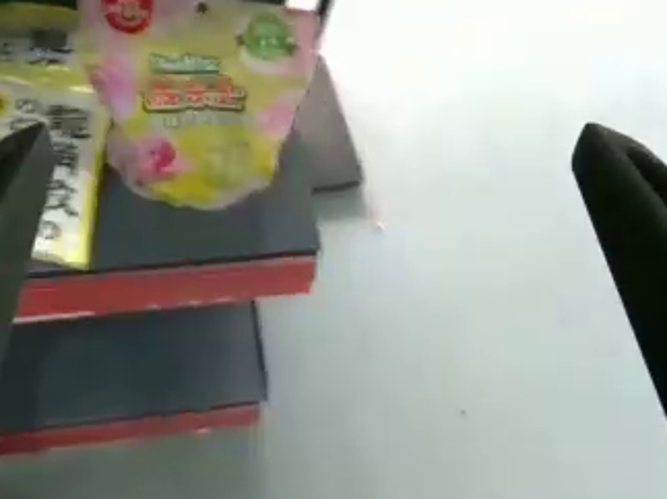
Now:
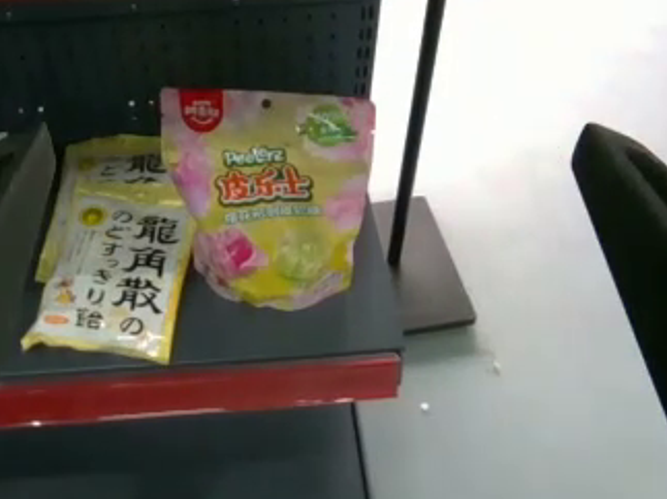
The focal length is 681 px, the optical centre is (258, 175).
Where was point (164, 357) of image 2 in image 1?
[81, 261]
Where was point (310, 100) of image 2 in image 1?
[249, 7]
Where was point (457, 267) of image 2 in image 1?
[350, 131]
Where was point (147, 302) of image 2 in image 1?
[61, 204]
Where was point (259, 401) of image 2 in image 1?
[177, 299]
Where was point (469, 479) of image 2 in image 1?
[349, 328]
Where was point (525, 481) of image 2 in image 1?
[397, 328]
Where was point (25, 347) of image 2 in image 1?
out of view
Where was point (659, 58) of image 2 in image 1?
out of view
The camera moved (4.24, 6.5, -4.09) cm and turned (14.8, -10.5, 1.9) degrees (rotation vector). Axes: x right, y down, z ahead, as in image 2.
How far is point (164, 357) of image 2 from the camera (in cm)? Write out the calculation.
In image 1: (81, 261)
Lens distortion: small
Without the rotation = (81, 261) rotated by (-14.8, 10.5, -1.9) degrees = (209, 449)
Disparity in y = 449 − 357 = 92 px
Pixels from centre = 449 − 175 = 274 px
Depth = (focal length × move down − pixels from centre × move ahead) / disparity = (681 × 6.5 − 274 × (-4.09)) / 92 = (4426.5 − (-1120.66)) / 92 = 5547.16 / 92 = 60.3 cm
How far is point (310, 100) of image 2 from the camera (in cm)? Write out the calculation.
In image 1: (249, 7)
Lens distortion: small
Without the rotation = (249, 7) rotated by (-14.8, 10.5, -1.9) degrees = (371, 184)
Disparity in y = 184 − 100 = 84 px
Pixels from centre = 184 − 175 = 9 px
Depth = (focal length × move down − pixels from centre × move ahead) / disparity = (681 × 6.5 − 9 × (-4.09)) / 84 = (4426.5 − (-36.81)) / 84 = 4463.31 / 84 = 53.1 cm
